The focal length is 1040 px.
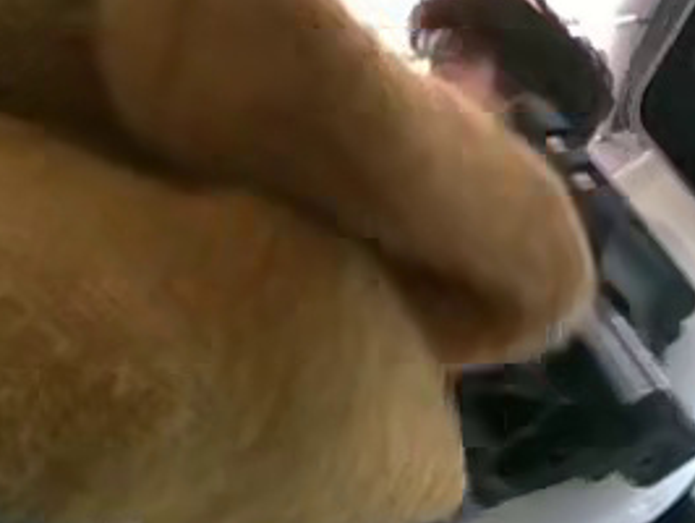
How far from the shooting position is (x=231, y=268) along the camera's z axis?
0.219ft

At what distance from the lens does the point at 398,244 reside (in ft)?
0.238

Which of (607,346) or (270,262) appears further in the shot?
(607,346)

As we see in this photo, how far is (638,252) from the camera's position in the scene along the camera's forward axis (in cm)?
15.4

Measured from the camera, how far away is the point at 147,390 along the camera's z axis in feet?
0.209

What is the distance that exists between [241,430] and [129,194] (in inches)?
0.66

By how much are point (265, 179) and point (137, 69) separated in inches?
0.44

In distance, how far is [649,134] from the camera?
0.180m

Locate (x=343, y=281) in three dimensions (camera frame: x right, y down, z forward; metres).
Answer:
(0.000, 0.001, 0.071)

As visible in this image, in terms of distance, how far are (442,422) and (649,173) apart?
0.108 metres

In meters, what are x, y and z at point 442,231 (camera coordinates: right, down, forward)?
(0.007, -0.002, 0.072)

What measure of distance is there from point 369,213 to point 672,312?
100mm

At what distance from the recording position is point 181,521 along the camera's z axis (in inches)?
2.81

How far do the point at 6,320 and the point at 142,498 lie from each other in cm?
1.4

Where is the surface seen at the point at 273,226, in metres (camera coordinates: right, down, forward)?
(-0.005, -0.002, 0.069)

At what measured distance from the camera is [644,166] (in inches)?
6.97

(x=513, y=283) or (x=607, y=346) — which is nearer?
(x=513, y=283)

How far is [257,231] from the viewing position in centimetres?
6.9

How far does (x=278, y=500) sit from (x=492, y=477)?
9.0 cm

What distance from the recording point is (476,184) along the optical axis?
7.1cm
